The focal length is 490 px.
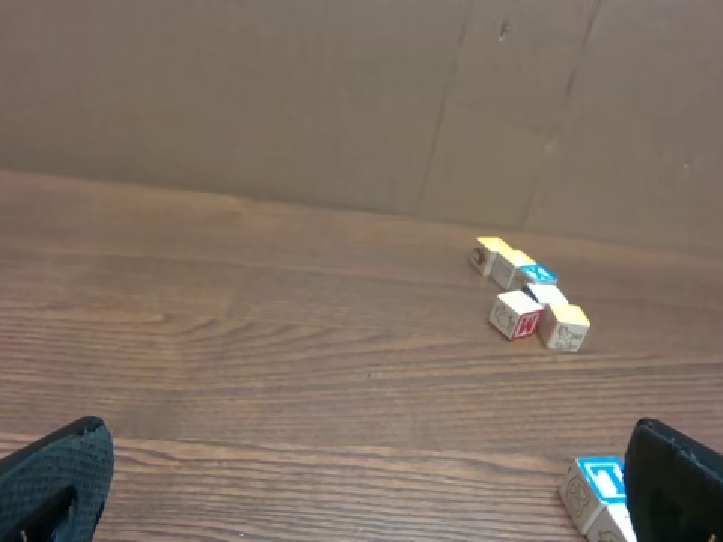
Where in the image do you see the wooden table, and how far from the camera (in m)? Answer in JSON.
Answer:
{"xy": [178, 331], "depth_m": 0.368}

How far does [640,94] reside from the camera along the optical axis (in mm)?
581

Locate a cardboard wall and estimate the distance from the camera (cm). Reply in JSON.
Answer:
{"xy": [253, 104], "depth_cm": 55.6}

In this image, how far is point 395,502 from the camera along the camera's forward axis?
0.275m

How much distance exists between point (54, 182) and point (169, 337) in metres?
0.320

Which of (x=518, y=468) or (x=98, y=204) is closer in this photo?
(x=518, y=468)

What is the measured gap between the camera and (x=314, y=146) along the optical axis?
0.585 m

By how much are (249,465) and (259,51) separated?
1.414ft

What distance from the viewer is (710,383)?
0.424 meters

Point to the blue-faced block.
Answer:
(603, 481)

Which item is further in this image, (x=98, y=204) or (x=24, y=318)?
(x=98, y=204)

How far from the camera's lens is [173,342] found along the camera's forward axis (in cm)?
35.7

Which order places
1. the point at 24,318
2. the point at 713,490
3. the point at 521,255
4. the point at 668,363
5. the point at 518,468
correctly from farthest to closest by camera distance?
the point at 521,255, the point at 668,363, the point at 24,318, the point at 518,468, the point at 713,490

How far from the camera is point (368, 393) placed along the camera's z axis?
346mm

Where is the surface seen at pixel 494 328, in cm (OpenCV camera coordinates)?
(12.0, 5.2, 44.2)

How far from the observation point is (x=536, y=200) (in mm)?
643

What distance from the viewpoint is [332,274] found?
47.7 cm

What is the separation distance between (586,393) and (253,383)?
25.8 cm

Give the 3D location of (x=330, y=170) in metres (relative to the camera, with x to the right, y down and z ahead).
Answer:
(-0.038, -0.123, 0.601)
